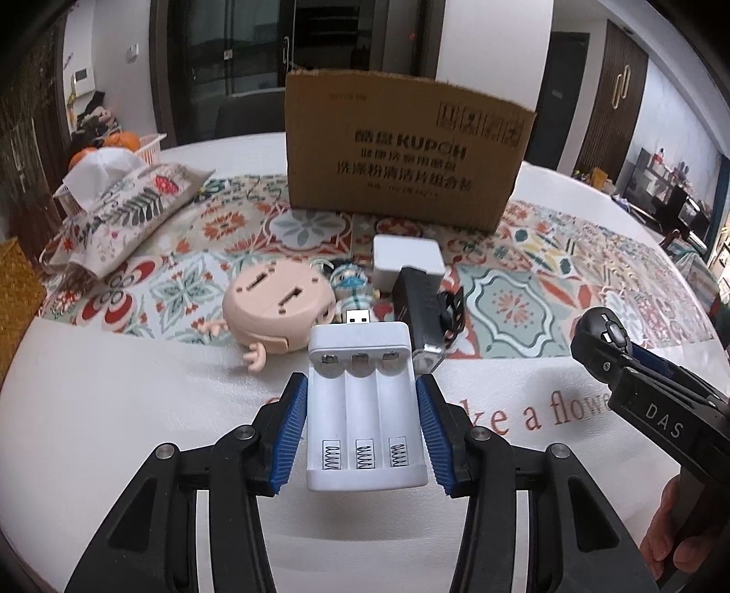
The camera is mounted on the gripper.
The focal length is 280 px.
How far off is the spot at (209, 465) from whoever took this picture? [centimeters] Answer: approx. 6.2 centimetres
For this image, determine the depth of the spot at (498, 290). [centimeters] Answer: approx. 22.3 centimetres
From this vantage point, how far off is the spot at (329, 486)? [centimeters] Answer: approx. 8.6 centimetres
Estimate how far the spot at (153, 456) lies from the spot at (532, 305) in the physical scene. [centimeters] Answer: approx. 26.6 centimetres
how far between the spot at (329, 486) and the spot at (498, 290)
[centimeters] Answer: approx. 20.6 centimetres
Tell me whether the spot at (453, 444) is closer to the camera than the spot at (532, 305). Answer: yes
